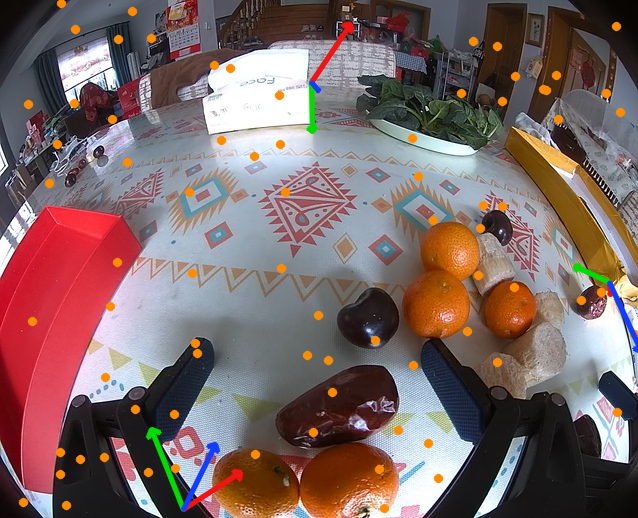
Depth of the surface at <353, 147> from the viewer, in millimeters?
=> 237
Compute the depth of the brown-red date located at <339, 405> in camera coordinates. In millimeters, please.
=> 74
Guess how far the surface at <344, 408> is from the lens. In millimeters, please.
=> 73
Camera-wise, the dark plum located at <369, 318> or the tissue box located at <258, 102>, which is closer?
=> dark plum
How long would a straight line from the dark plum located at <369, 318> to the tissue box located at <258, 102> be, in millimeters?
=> 275
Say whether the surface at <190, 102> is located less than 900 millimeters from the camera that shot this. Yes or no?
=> yes
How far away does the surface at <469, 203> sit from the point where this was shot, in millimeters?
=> 186
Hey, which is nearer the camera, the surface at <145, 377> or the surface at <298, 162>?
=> surface at <145, 377>
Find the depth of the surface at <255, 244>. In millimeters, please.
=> 154
